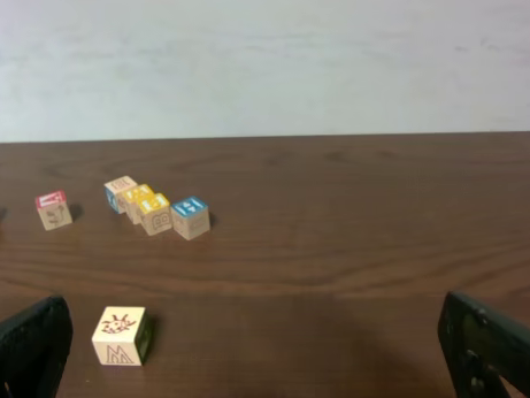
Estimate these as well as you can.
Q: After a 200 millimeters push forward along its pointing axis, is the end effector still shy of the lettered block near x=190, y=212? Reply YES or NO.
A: YES
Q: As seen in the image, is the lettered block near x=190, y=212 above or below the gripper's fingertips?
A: above
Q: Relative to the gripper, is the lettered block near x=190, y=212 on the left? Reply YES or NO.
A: YES
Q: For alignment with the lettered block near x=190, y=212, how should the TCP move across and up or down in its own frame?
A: left: 60 millimeters, down: 108 millimeters
